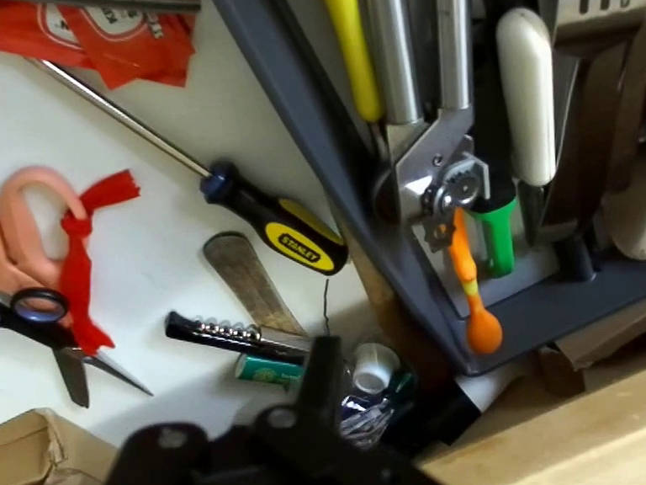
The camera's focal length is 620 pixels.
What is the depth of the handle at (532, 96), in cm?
29.0
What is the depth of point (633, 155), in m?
0.361
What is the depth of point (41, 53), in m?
0.269
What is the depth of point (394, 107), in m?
0.281
